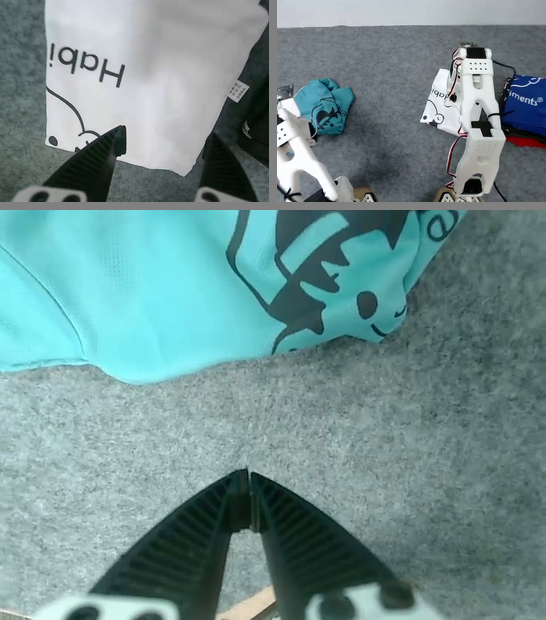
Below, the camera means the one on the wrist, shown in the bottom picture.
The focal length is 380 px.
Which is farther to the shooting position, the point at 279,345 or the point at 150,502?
the point at 150,502

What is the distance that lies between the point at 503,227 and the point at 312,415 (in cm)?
11.8

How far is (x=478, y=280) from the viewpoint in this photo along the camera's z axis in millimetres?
175

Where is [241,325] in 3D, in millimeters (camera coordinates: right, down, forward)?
(-11, -32, 137)

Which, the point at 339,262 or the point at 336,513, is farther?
the point at 336,513

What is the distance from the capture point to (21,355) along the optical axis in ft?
0.59

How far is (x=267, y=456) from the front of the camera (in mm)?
204

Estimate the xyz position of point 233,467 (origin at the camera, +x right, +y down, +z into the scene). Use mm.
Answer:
(-20, 28, 207)

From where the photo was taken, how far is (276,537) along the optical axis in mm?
98

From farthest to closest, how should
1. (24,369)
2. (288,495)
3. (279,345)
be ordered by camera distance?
(24,369) → (279,345) → (288,495)

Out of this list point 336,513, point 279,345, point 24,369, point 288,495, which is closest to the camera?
point 288,495

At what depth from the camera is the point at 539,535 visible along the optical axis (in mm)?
220

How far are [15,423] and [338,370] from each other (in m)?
0.17

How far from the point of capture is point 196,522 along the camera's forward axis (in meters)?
0.10

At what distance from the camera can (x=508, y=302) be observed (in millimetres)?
178

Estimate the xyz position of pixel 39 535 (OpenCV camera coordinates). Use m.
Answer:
(-0.134, 0.069, 0.223)

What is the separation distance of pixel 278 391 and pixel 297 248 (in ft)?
0.22

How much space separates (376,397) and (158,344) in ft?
0.35

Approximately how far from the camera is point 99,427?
20.1cm

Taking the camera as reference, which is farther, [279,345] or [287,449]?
[287,449]

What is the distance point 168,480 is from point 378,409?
118 millimetres

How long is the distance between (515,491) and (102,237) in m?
0.23

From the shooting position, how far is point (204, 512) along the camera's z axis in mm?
107
